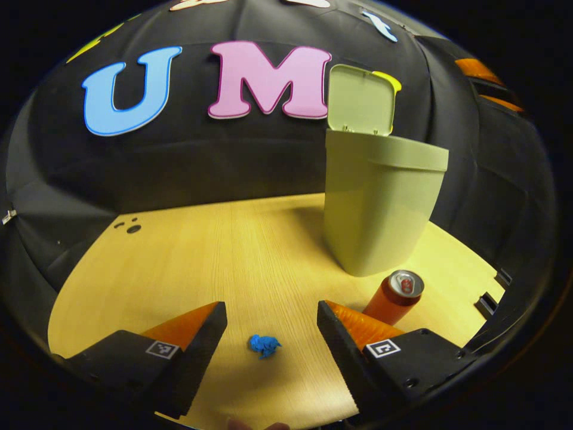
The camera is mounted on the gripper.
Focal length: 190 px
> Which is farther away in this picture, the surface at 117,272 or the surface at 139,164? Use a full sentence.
From the camera's viewpoint, the farther of the surface at 117,272 and the surface at 139,164 is the surface at 139,164.
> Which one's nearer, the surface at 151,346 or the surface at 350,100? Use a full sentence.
In the comparison between the surface at 151,346 and the surface at 350,100, the closer to the camera is the surface at 151,346.
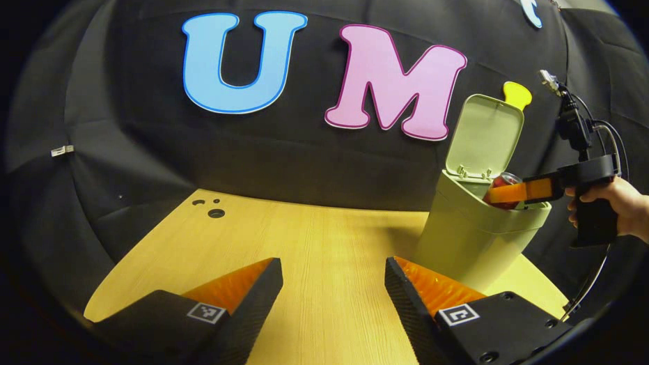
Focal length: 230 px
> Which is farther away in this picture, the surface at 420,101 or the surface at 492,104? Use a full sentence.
From the camera's viewpoint, the farther of the surface at 420,101 and the surface at 492,104 is the surface at 420,101.
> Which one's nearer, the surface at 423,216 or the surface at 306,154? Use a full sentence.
In the comparison between the surface at 423,216 and the surface at 306,154, the closer to the camera is the surface at 306,154.
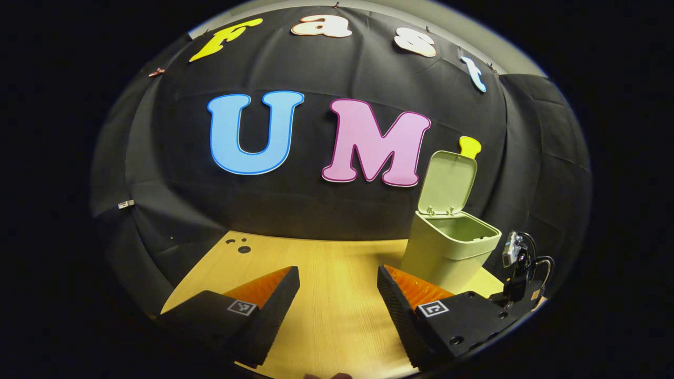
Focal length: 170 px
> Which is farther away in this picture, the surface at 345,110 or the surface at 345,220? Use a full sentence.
From the camera's viewpoint, the farther of the surface at 345,110 and the surface at 345,220 is the surface at 345,220.
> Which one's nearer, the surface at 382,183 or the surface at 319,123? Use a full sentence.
In the comparison between the surface at 382,183 and the surface at 319,123, the closer to the camera is the surface at 319,123.
